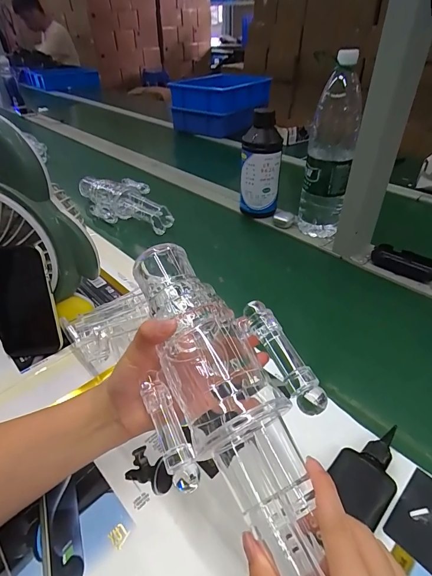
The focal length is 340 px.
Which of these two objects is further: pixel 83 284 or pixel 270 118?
pixel 270 118

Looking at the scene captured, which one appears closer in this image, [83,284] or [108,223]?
[83,284]

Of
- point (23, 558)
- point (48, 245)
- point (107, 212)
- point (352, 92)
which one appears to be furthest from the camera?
point (107, 212)

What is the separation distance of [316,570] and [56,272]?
17.09 inches

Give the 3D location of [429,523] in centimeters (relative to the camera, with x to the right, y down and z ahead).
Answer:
(19.5, 21.6, 31.3)

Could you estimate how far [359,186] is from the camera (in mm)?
586

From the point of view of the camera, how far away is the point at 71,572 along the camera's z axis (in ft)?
0.950

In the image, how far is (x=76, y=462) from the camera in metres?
0.306

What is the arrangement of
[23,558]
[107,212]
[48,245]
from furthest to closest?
[107,212] → [48,245] → [23,558]

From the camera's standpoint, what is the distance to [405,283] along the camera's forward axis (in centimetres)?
60.7

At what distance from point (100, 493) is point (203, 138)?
1.297m

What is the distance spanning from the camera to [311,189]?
2.175ft

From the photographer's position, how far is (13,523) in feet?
1.039

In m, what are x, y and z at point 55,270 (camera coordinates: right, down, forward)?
(-0.222, -0.025, 0.472)

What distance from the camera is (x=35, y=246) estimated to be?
1.414 ft

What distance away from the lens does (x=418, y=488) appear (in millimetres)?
334

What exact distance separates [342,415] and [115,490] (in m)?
0.249

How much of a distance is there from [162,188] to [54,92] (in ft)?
6.452

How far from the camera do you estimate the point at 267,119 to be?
2.204 ft

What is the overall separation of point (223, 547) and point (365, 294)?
1.701 ft

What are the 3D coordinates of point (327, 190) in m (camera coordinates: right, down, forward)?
(0.209, -0.184, 0.644)

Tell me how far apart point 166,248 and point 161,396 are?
0.129m

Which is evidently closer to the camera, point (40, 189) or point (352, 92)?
point (40, 189)
